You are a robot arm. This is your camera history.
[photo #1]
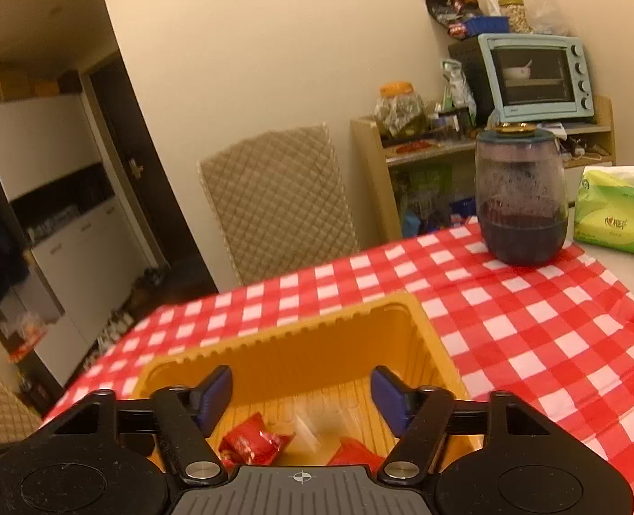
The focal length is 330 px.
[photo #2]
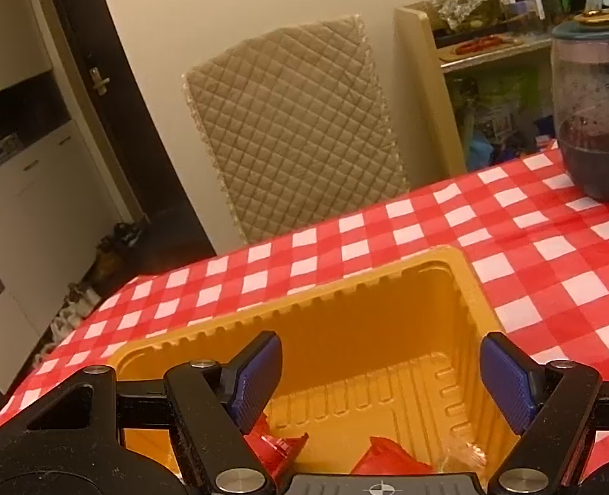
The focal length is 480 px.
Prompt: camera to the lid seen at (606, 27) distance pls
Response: About 31 cm from the camera.

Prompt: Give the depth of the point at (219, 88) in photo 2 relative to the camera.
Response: Its depth is about 105 cm.

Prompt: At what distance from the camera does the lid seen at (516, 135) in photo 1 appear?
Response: That's 33 cm.

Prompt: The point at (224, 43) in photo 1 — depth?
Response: About 106 cm.

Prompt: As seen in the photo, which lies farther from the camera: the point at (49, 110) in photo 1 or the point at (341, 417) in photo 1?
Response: The point at (49, 110) in photo 1 is further.

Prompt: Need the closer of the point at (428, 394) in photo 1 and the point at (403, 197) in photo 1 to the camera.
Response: The point at (428, 394) in photo 1, I think.

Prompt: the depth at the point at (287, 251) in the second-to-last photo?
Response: About 112 cm from the camera.

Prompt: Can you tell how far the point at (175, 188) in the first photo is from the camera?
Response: 128 cm.

